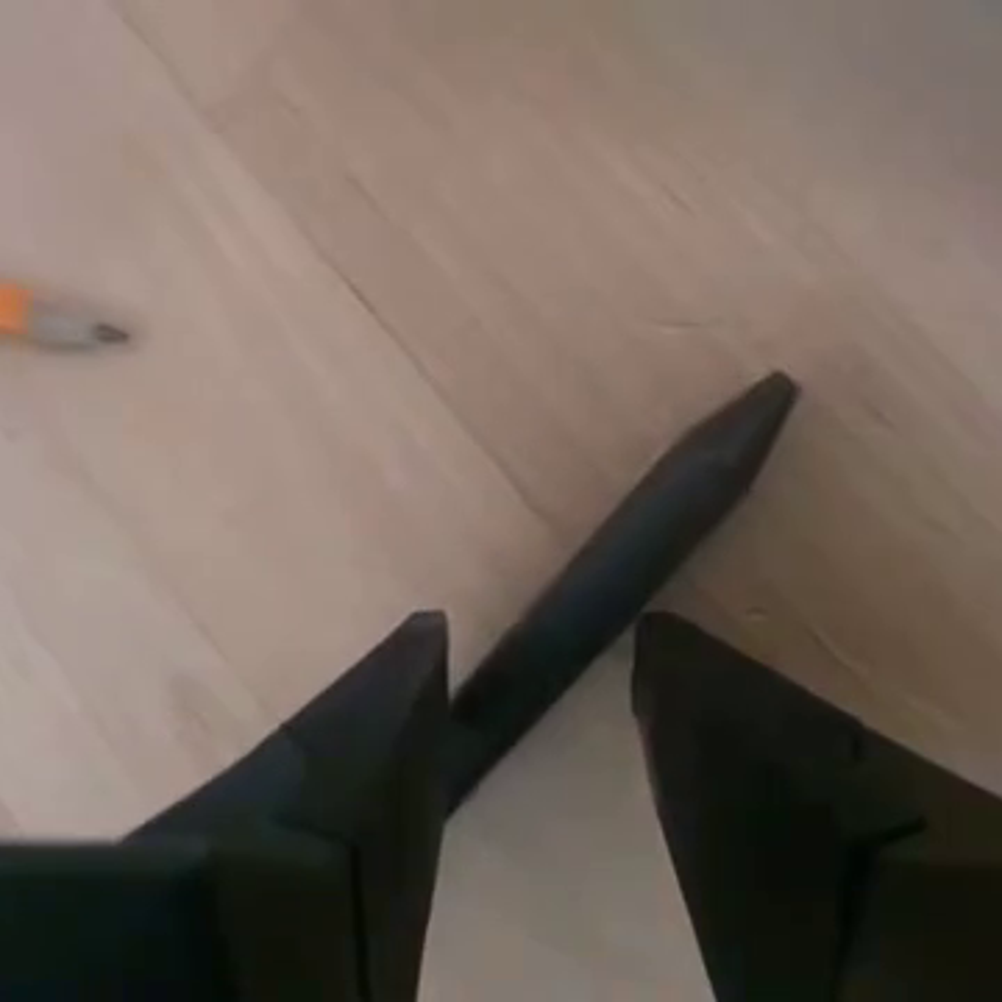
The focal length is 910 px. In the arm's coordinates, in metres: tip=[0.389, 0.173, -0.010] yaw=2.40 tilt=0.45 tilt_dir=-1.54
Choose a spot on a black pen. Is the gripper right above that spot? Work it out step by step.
Black pen: at (633, 558)
Going straight down, the gripper lands at: (564, 654)
Offset right in the picture ≈ 0.010 m
Offset up in the picture ≈ 0.013 m
Picture right, in the arm's axes = (cos(yaw), sin(yaw)) = (cos(2.40), sin(2.40)) = (-0.737, 0.675)
Picture up, in the arm's axes = (-sin(yaw), cos(yaw)) = (-0.675, -0.737)
Move = offset right · picture right + offset up · picture up = 0.010 · (-0.737, 0.675) + 0.013 · (-0.675, -0.737) = (-0.016, -0.003) m
New position = tip + move = (0.389, 0.173) + (-0.016, -0.003) = (0.373, 0.170) m
Distance to move = √((-0.016)² + (-0.003)²) = 0.016 m
Lined up (within 0.02 m)? 0.016 < 0.02, so yes
